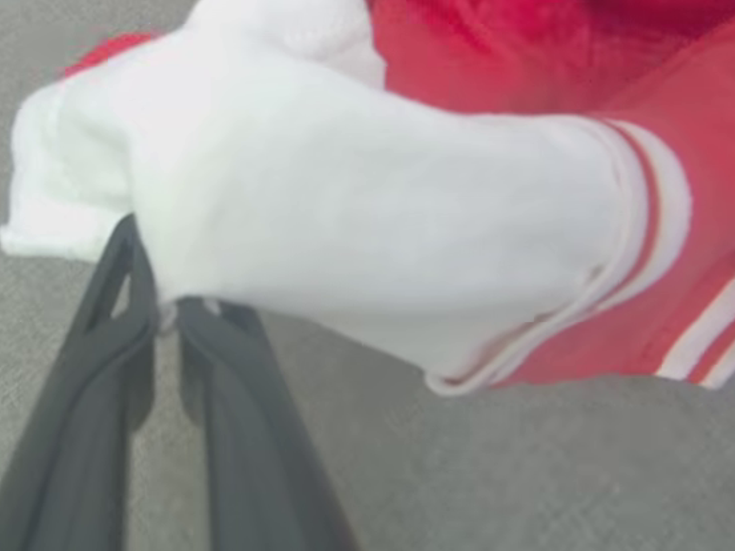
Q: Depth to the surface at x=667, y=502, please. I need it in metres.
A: 0.223 metres.
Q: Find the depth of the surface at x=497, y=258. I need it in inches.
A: 4.2 inches.
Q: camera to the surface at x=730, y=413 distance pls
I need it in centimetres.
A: 23.3 centimetres.
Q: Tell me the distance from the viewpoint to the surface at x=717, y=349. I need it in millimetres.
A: 197 millimetres.
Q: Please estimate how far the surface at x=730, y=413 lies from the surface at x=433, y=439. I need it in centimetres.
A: 8.9 centimetres.
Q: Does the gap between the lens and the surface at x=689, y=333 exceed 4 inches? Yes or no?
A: Yes.
